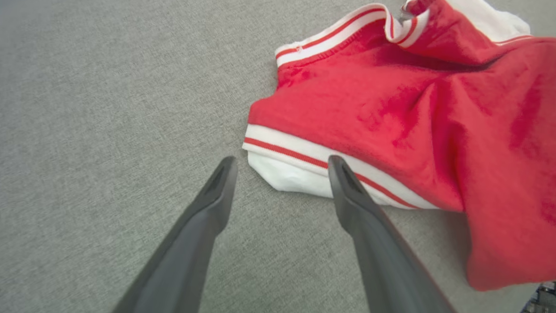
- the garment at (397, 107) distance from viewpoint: 5.9in
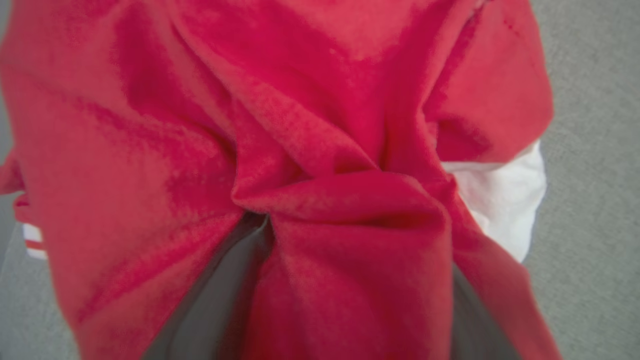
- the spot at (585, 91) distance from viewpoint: 3.6in
